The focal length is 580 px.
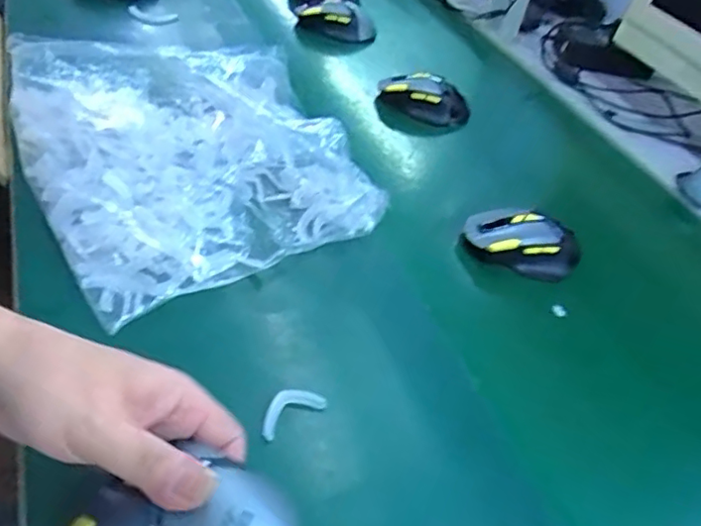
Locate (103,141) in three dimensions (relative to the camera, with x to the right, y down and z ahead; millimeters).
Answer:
(-221, -109, 519)

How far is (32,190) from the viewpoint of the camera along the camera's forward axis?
0.496 metres

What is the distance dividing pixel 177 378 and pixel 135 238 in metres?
0.191

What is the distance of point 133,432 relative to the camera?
0.256 m

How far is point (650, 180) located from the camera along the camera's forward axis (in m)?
0.714

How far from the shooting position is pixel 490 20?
3.178 feet

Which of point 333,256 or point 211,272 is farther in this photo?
point 333,256

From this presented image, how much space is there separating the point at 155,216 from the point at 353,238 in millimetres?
170

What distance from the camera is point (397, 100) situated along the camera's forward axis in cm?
73.2

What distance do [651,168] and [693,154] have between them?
8.6 cm

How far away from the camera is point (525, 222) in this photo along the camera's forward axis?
1.784 ft

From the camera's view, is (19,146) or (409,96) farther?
(409,96)

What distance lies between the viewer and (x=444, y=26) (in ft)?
3.303

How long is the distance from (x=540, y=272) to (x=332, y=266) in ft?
0.652

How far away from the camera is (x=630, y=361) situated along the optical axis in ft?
1.689

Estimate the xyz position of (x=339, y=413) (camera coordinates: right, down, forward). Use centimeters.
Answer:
(-0.8, 11.4, 43.7)

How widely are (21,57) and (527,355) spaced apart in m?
0.550

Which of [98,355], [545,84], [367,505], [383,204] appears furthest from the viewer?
[545,84]

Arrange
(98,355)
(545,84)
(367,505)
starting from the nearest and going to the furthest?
(98,355)
(367,505)
(545,84)

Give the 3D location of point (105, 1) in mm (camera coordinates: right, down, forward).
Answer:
(-339, -362, 807)

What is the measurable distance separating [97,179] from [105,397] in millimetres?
292

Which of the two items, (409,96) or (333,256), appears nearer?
(333,256)

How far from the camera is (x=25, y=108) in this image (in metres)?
0.554
